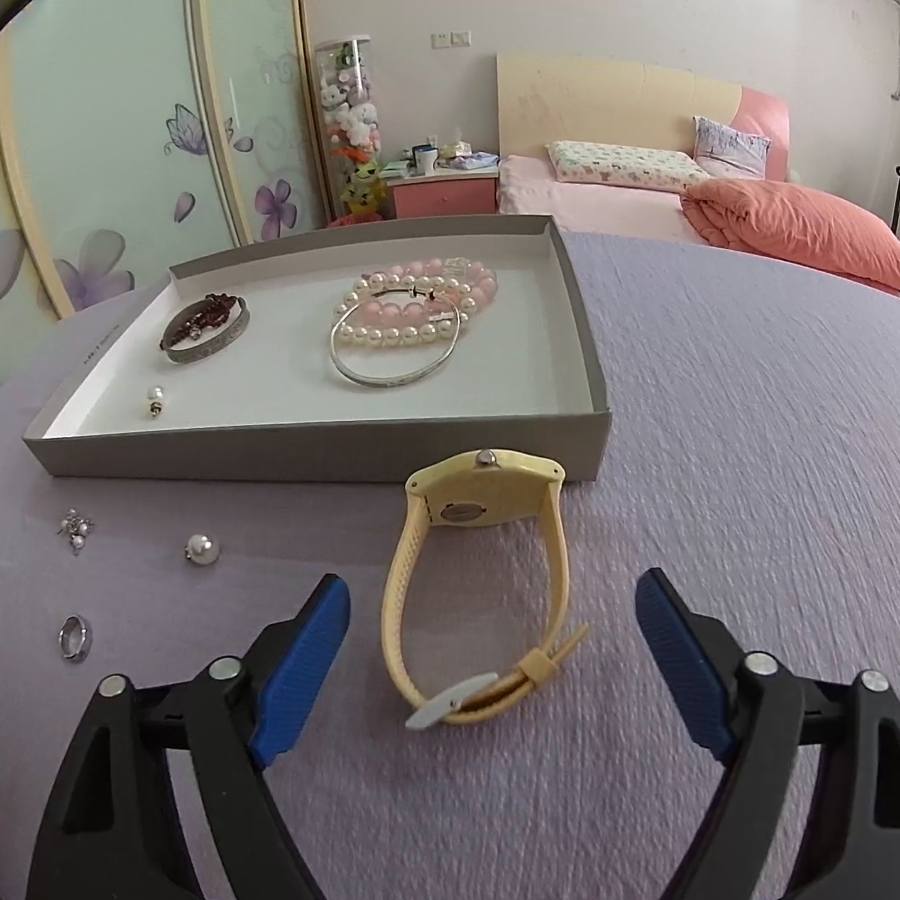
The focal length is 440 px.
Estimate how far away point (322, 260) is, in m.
0.29
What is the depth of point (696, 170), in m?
1.36
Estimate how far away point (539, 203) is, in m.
1.24
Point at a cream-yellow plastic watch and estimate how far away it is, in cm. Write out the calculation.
Location: (492, 485)
Edges: (383, 600), (568, 572)
Size in the image = √((568 - 383)² + (600 - 572)²) = 187 px
True size ≈ 5.0 cm
Distance from the camera = focal length × true size / size in the image = 440 × 5.0 / 187 = 11.8 cm
